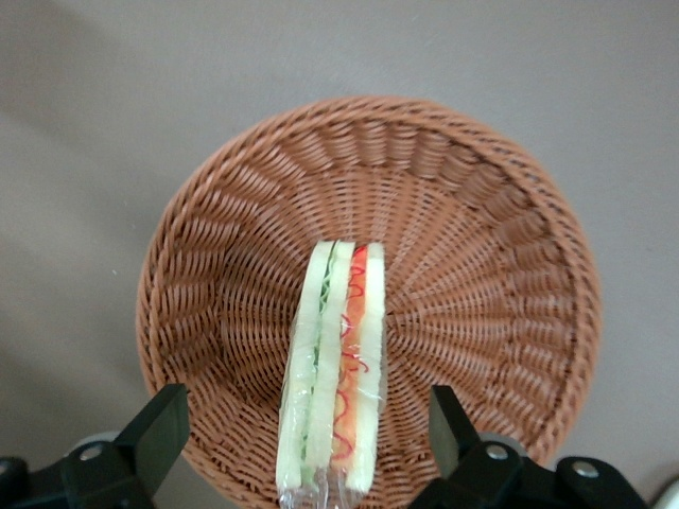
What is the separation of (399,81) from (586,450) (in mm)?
324

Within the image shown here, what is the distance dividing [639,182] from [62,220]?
1.403 feet

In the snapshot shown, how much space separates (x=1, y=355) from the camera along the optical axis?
31.9 cm

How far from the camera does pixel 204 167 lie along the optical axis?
0.813 feet

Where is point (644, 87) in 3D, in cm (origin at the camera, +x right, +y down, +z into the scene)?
(21.5, -12.3, 29.1)

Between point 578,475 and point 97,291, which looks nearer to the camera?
point 578,475

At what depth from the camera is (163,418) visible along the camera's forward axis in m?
0.128

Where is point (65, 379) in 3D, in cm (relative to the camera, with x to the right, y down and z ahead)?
(-21.8, 9.4, 32.2)

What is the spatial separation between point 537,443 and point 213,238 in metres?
0.257

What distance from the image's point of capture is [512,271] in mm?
293

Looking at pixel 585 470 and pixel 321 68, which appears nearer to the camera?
pixel 585 470

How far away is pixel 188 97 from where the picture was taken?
0.958ft

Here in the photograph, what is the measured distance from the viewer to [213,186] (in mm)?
249

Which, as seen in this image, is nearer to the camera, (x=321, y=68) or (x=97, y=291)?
(x=321, y=68)

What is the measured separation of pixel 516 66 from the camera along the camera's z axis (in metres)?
0.289

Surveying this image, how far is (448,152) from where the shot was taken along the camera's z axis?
0.843 feet

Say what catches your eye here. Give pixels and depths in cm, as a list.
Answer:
- basket [479,256]: 29.2 cm
- sandwich [333,365]: 22.5 cm

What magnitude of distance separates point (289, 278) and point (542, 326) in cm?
17.9
